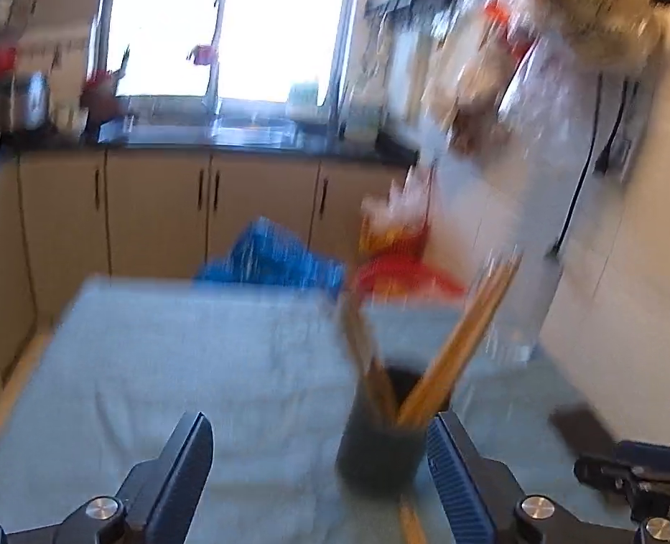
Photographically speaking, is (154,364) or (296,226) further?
(296,226)

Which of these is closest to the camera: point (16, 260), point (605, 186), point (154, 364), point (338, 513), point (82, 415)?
point (338, 513)

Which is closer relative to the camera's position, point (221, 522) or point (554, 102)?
point (221, 522)

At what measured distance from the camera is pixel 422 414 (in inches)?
14.07

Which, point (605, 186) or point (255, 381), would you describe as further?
point (605, 186)

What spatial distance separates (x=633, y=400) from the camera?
58.2cm

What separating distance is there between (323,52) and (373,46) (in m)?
0.281

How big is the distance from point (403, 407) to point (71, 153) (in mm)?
1445

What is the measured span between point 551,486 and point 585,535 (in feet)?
1.351

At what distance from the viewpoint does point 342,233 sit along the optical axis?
162.9cm

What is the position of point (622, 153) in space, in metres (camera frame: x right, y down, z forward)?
(0.496, -0.215, 0.629)

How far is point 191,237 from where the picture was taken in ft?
4.974

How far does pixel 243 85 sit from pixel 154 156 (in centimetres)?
73.6

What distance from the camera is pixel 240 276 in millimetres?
1011

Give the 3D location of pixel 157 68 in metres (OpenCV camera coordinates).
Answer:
(-0.814, -0.966, 1.792)

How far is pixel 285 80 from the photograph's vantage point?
1.938 meters

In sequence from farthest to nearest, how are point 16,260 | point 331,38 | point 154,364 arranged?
point 331,38 > point 16,260 > point 154,364

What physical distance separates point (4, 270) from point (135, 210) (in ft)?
1.763

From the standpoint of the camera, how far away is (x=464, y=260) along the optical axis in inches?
47.15

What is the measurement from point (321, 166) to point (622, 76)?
1075 mm

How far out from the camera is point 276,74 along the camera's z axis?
192.0cm

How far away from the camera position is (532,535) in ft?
0.224

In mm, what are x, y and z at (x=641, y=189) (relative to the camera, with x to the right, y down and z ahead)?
(509, -148, 598)
